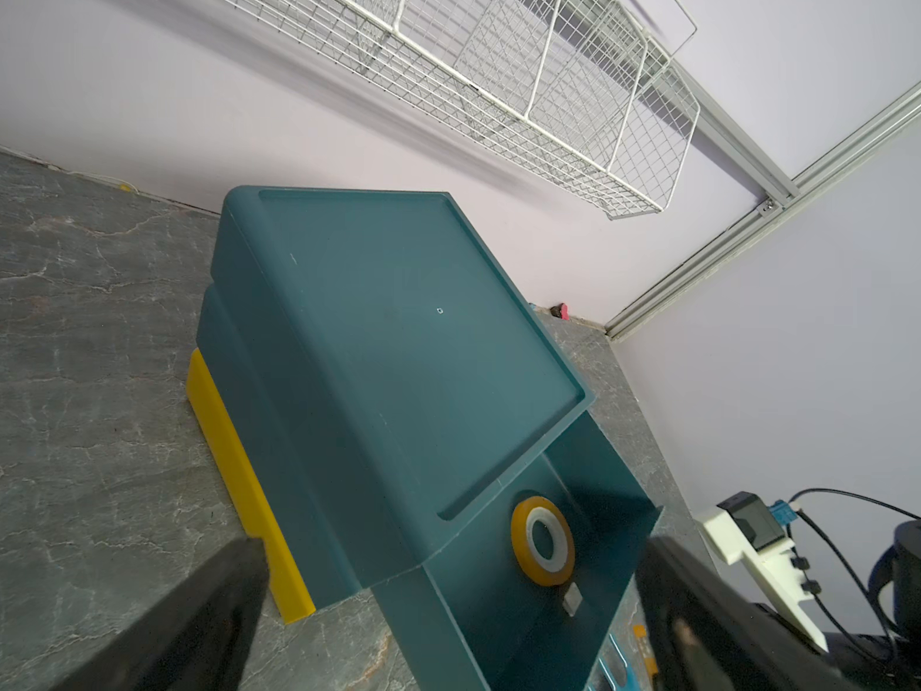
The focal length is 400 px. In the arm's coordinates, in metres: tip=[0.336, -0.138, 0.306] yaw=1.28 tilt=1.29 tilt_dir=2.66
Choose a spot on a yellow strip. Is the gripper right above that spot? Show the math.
Yellow strip: at (289, 589)
Where the gripper would land: (223, 674)
Offset right in the image: about 0.020 m
Offset up in the image: about 0.041 m
Image right, in the arm's axes = (cos(yaw), sin(yaw)) = (cos(1.28), sin(1.28)) = (0.287, 0.958)
Image up, in the arm's axes = (-sin(yaw), cos(yaw)) = (-0.958, 0.287)
Move = offset right * image right + offset up * image up = 0.020 * (0.287, 0.958) + 0.041 * (-0.958, 0.287) = (-0.034, 0.031) m
Goal = tip + move = (0.336, -0.138) + (-0.034, 0.031) = (0.302, -0.107) m
Length of the move = sqrt((-0.034)^2 + 0.031^2) = 0.046 m
Lined up (within 0.02 m)? 0.046 >= 0.02, so no
